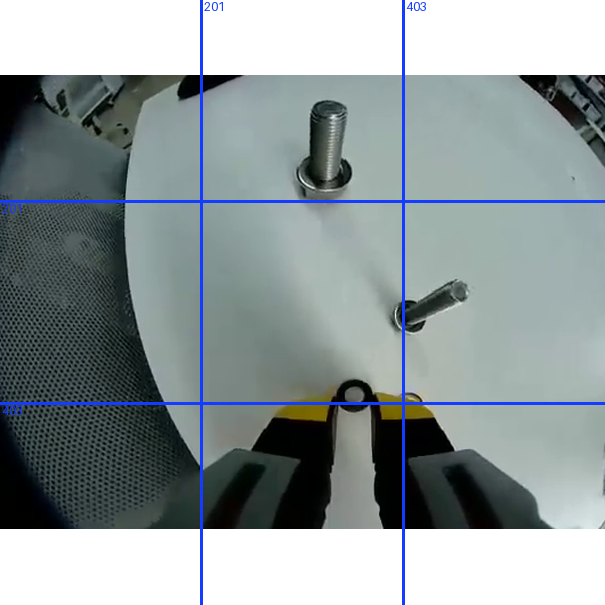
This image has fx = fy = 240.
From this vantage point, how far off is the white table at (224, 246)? 150 mm.
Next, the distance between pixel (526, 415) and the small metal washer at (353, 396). 142 mm.
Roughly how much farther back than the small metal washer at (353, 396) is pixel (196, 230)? 32 mm.
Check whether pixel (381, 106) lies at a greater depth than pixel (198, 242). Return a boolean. True
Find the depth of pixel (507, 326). 124 mm.
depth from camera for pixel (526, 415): 106 mm.
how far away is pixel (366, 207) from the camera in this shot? 150 mm.
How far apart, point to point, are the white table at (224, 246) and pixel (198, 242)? 22 mm.
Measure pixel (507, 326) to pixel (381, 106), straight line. 245 mm.
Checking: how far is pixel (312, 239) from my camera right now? 147 mm.
